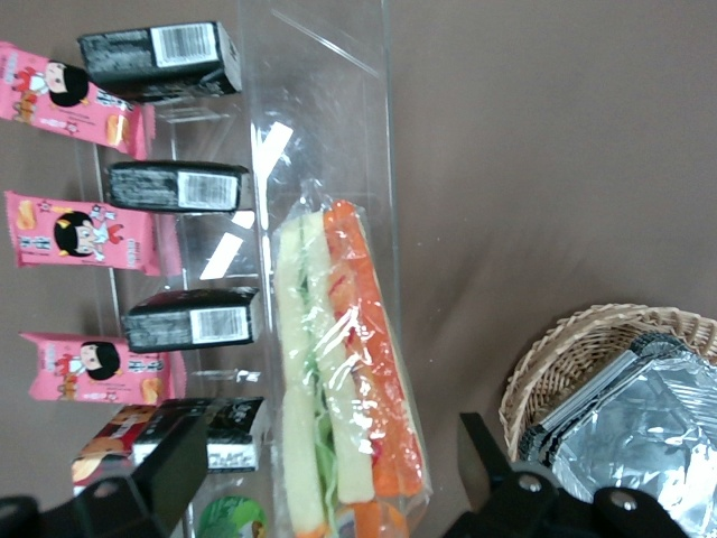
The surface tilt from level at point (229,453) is 1 degree.
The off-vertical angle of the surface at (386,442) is 45 degrees.
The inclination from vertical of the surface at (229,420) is 5 degrees.
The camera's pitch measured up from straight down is 8 degrees.
